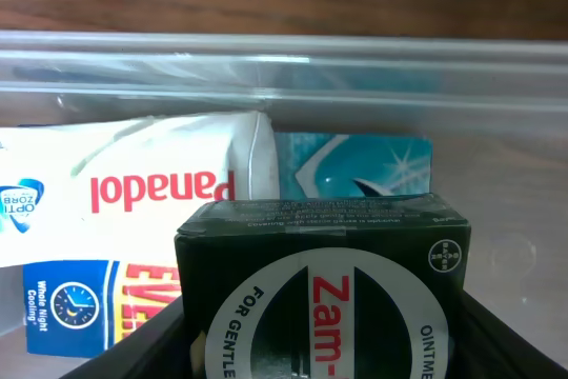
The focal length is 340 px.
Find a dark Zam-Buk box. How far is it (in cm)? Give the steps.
Pixel: (322, 279)
Endpoints: (182, 286), (462, 286)
Apparent span = 462 - 182 = 280 px
Actual span: about 6.0 cm
Distance = focal length * actual span / apparent span = 340 * 6.0 / 280 = 7.3 cm
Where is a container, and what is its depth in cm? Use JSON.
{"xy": [541, 116], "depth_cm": 15.3}
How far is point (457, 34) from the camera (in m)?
0.152
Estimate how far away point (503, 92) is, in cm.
15.3
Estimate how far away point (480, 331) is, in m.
0.069
